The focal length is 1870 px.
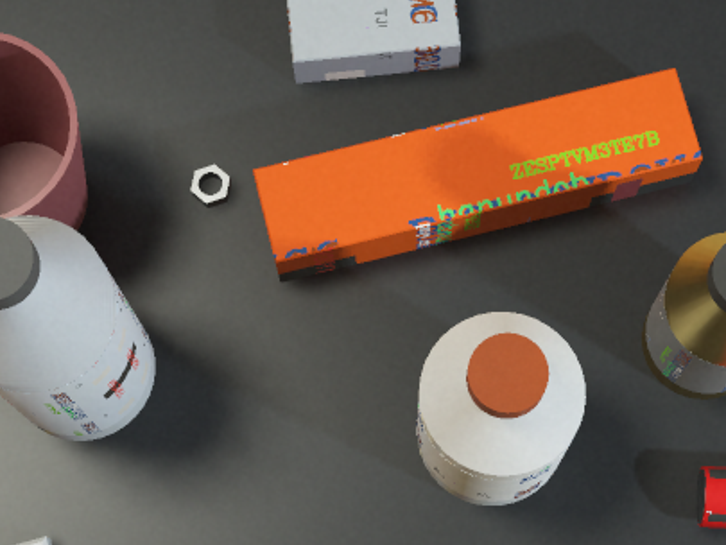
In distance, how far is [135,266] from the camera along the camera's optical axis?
840 millimetres

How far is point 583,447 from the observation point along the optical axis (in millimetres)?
816

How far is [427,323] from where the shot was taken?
831 mm

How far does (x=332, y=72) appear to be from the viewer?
0.849m

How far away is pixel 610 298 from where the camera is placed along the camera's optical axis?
832 millimetres

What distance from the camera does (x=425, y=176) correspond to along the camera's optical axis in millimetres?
809

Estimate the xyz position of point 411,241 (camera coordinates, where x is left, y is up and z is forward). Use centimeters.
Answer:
(-2.1, 1.4, 82.2)

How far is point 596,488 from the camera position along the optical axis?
811 mm

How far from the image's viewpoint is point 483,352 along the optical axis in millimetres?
690

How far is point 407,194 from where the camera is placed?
80.7 centimetres
